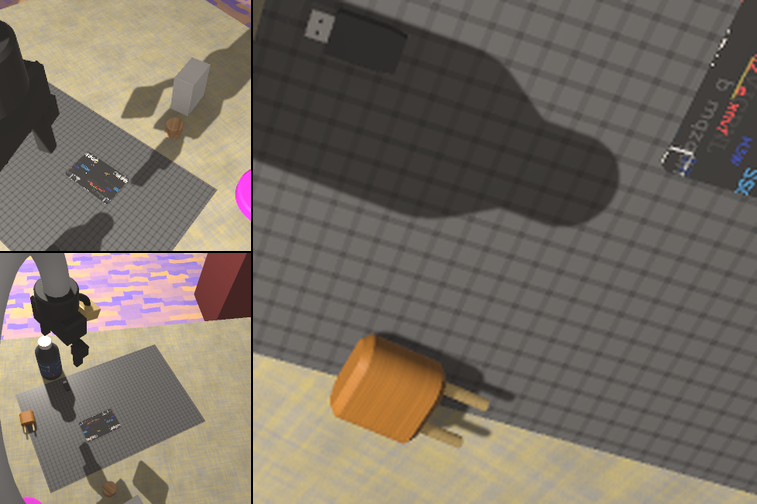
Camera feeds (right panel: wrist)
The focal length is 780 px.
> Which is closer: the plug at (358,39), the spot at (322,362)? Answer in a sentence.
In this photo, of the plug at (358,39) and the spot at (322,362), the one closer to the camera is the plug at (358,39).
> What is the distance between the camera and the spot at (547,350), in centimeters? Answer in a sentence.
The range from the camera to the spot at (547,350) is 29 cm.
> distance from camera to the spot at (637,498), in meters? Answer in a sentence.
The spot at (637,498) sits 0.33 m from the camera.
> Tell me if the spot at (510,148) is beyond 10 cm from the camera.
yes
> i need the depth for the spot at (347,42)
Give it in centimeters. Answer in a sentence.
Seen from the camera, the spot at (347,42) lies at a depth of 21 cm.
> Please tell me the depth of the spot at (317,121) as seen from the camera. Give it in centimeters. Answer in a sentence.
Looking through the camera, the spot at (317,121) is about 23 cm away.
